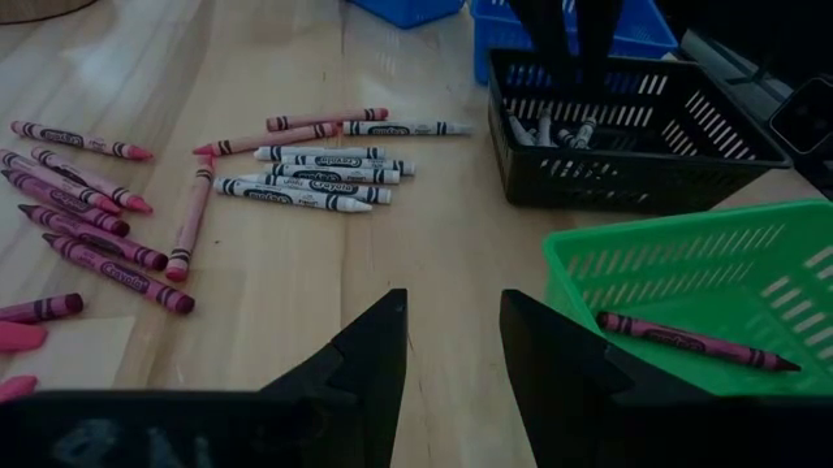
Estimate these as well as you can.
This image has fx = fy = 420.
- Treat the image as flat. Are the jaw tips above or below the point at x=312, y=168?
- below
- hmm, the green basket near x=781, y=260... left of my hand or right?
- right
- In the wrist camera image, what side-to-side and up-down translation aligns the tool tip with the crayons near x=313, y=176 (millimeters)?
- left by 75 millimeters, up by 3 millimeters
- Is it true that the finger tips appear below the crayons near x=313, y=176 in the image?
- yes
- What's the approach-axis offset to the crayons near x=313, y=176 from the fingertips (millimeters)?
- 158 millimeters
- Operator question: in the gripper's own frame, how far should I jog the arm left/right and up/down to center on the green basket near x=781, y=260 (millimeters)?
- right by 171 millimeters, down by 27 millimeters
